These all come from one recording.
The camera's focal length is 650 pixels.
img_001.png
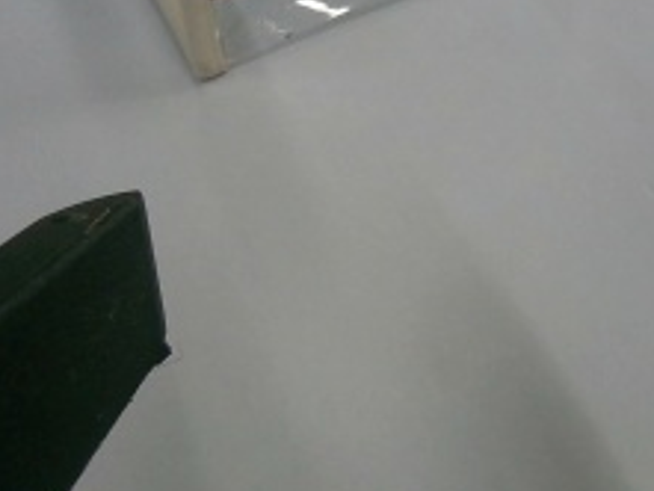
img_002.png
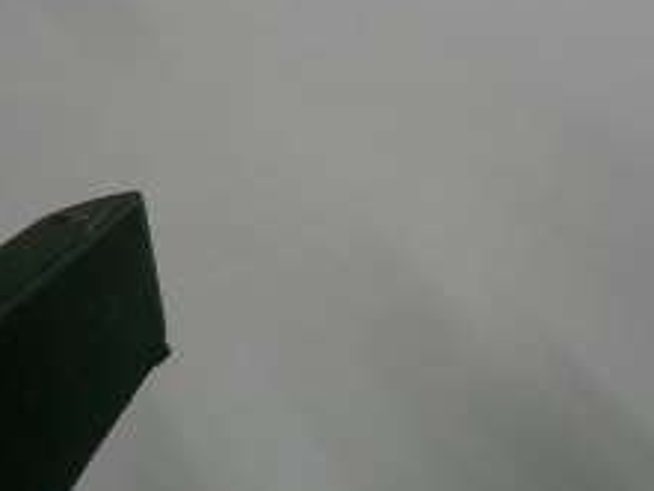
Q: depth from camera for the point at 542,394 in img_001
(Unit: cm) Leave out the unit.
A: 16
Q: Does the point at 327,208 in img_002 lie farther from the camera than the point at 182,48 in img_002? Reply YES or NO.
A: NO
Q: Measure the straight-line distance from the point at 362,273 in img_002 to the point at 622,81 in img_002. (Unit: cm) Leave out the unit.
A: 10
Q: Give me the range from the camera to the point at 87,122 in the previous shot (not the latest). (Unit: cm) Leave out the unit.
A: 23
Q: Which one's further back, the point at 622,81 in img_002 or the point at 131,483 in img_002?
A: point at 622,81 in img_002
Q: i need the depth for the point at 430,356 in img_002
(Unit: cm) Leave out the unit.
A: 15
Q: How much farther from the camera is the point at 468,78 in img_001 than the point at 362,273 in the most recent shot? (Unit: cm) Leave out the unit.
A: 5
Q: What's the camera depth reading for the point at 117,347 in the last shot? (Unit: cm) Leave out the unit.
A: 8
